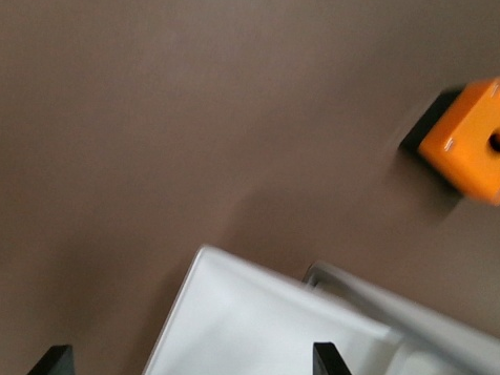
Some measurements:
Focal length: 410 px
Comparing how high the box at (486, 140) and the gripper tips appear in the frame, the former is higher.
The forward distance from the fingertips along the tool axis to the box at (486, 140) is 18 cm.
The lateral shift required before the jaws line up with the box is 23 cm to the right.
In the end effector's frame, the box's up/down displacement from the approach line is 9 cm up.
